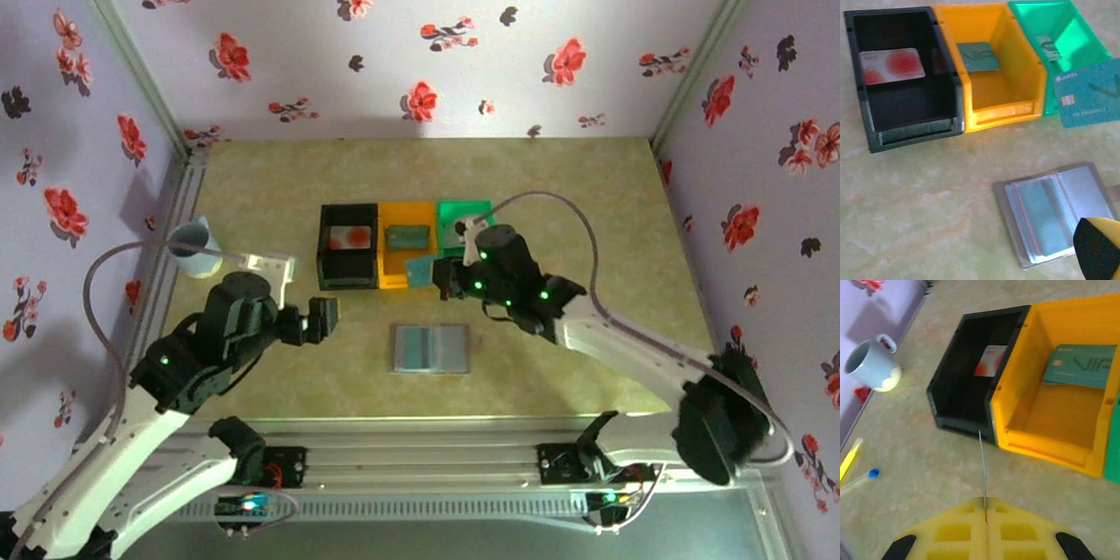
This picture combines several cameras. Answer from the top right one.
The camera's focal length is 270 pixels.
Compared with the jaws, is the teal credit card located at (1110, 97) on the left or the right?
right

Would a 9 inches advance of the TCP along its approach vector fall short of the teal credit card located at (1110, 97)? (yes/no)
no

